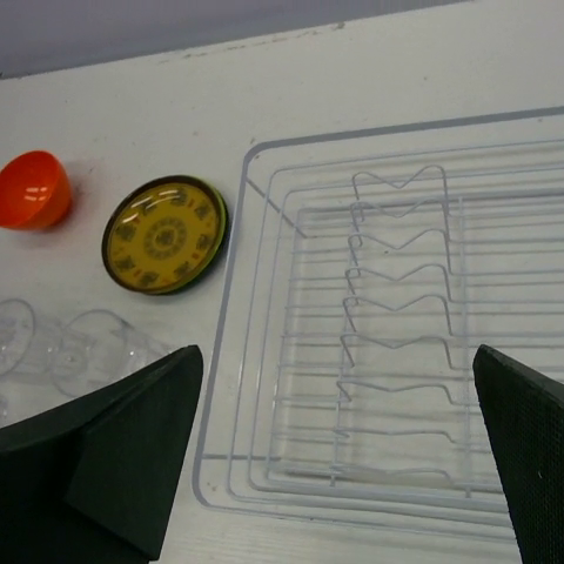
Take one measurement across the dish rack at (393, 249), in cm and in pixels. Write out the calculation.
Actual size: about 40.6 cm
Edge pixels: (448, 121), (448, 534)
Apparent size = 534 - 121 = 413 px
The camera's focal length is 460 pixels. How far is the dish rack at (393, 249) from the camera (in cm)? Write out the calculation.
Depth = focal length * actual size / apparent size = 460 * 40.6 / 413 = 45.2 cm
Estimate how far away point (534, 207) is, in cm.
44.6
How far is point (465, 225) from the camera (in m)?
0.459
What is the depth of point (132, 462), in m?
0.099
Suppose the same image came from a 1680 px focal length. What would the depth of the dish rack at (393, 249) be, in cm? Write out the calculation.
Depth = focal length * actual size / apparent size = 1680 * 40.6 / 413 = 165.2 cm
